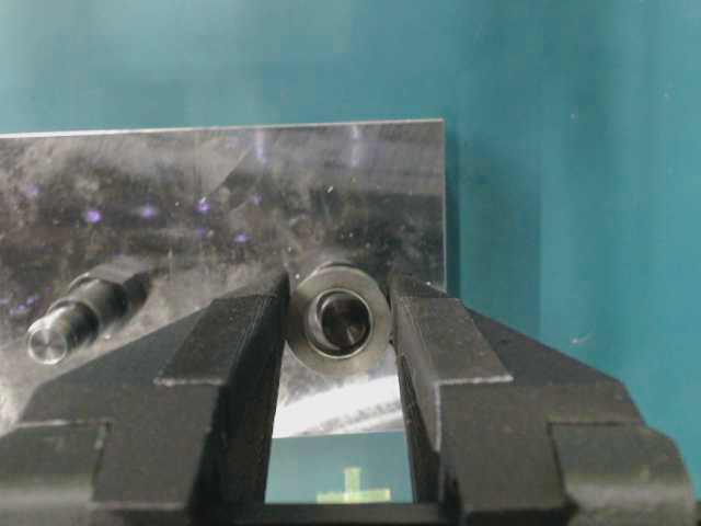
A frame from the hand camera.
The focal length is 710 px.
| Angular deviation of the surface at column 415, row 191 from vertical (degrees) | 89 degrees |
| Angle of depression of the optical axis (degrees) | 79 degrees |
